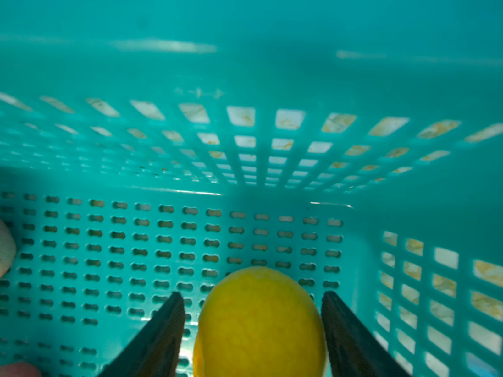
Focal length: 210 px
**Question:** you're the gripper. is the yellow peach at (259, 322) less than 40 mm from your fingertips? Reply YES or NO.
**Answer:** YES.

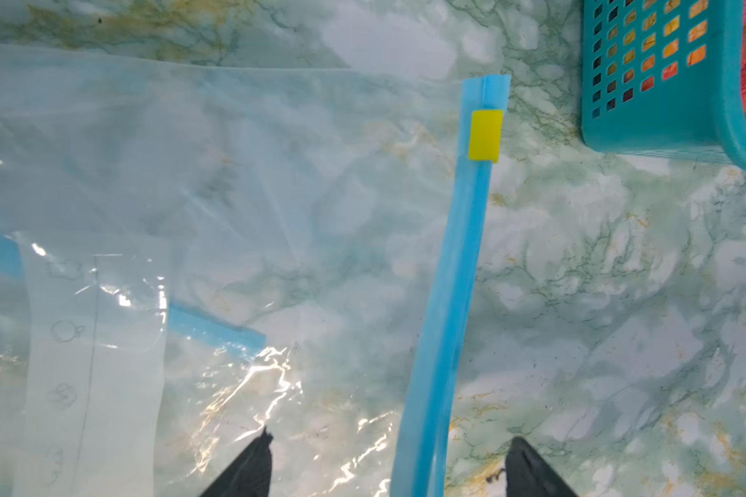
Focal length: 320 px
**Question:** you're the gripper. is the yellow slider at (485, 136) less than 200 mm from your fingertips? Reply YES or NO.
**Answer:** YES.

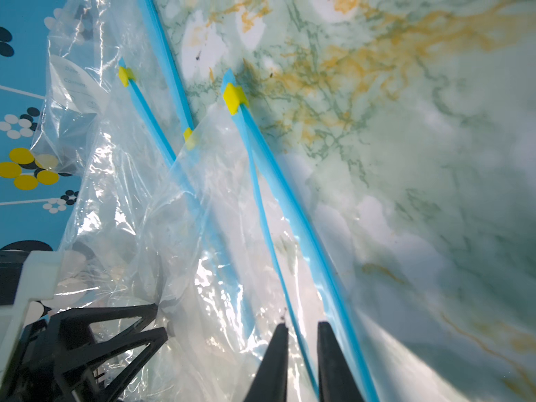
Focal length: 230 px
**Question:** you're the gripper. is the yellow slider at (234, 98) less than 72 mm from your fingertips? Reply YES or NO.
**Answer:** NO.

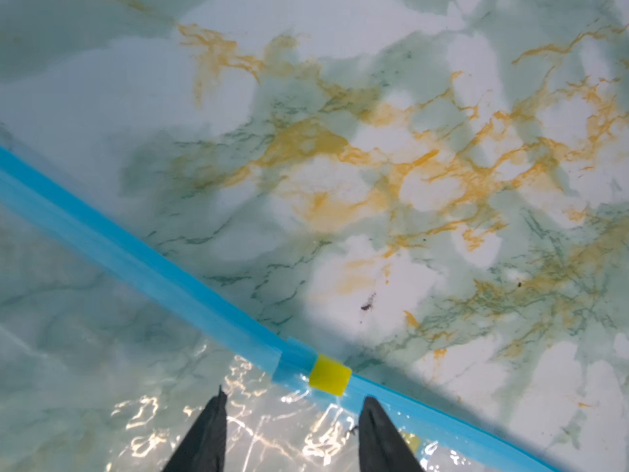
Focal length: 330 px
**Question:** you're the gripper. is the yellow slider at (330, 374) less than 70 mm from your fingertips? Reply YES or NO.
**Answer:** YES.

